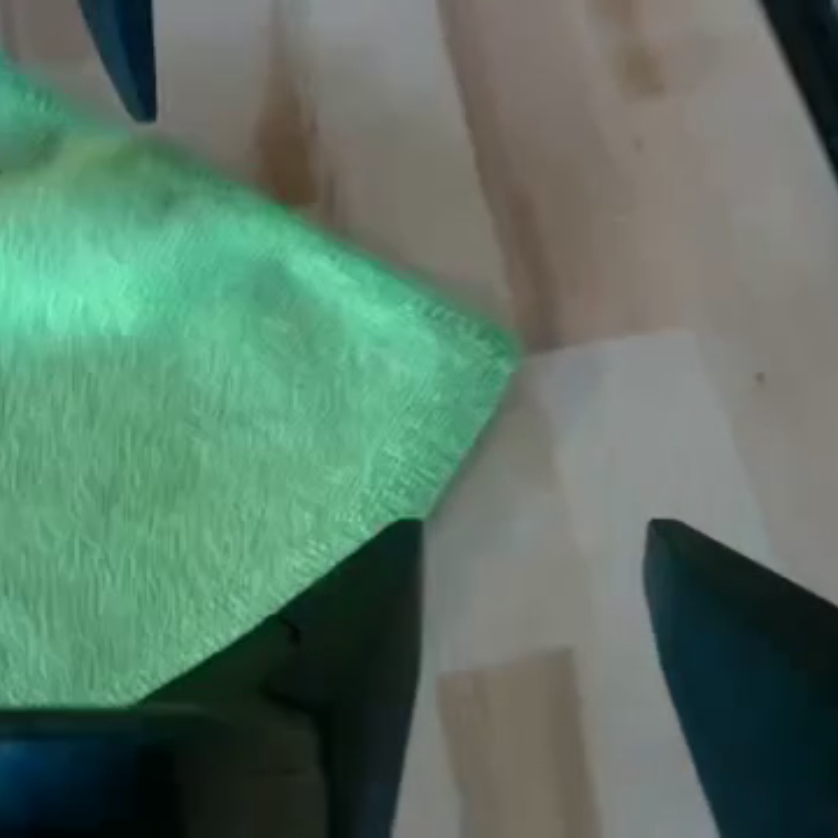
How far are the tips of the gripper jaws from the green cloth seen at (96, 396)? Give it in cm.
Looks like 12.1 cm.
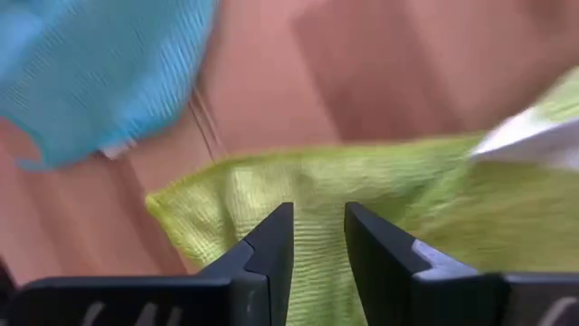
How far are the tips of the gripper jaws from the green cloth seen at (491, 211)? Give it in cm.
Looks like 6.2 cm.
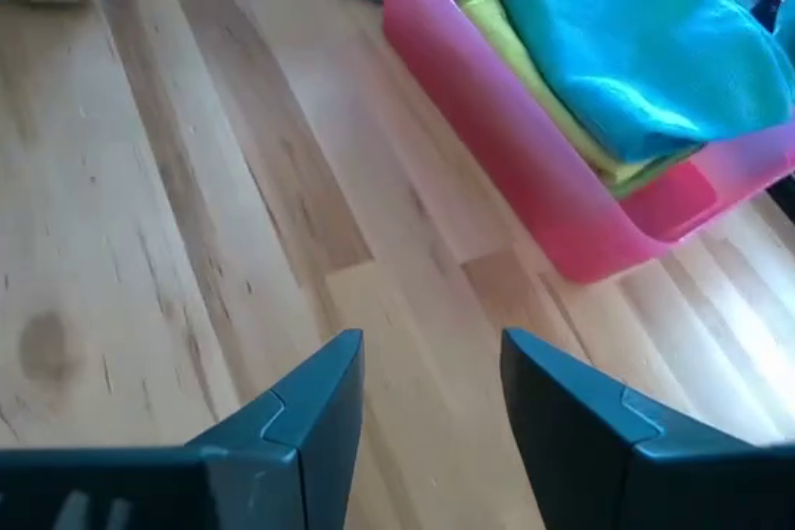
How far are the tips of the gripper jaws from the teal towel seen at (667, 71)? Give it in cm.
Looks like 27.2 cm.
